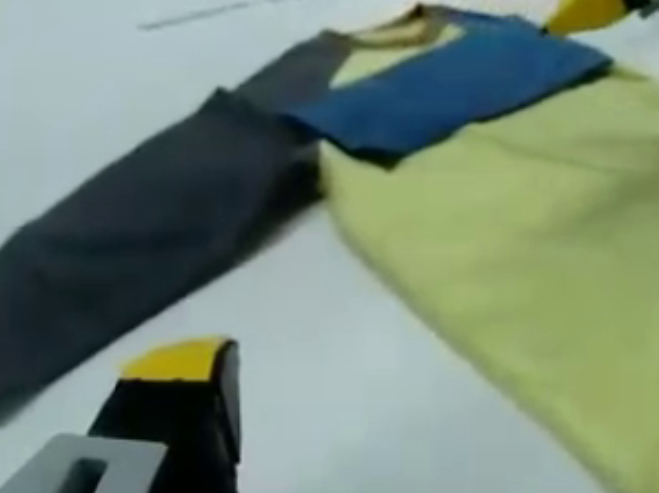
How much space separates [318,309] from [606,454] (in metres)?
0.146

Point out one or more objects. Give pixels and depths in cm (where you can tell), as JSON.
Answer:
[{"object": "shirt", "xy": [546, 212], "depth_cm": 25.4}, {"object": "white table", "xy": [14, 45]}]

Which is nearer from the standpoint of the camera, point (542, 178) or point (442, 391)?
point (442, 391)

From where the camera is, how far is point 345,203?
0.266 m

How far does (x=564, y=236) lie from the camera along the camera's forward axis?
240 mm

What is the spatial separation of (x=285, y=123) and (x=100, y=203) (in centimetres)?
13.8

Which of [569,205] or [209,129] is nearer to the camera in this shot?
[569,205]

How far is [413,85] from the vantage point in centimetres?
34.9

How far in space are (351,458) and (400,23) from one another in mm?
411

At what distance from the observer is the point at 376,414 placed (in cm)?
19.1

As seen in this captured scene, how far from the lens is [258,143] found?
1.006 ft

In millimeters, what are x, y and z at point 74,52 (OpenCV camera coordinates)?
(-292, -185, 430)

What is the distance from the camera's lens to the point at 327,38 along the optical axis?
1.335 ft

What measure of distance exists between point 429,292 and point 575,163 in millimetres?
151

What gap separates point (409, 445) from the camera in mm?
180

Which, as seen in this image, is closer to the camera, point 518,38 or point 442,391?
point 442,391

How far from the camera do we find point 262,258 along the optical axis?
0.249 meters

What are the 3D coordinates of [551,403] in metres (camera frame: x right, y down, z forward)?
(0.090, 0.072, 0.180)
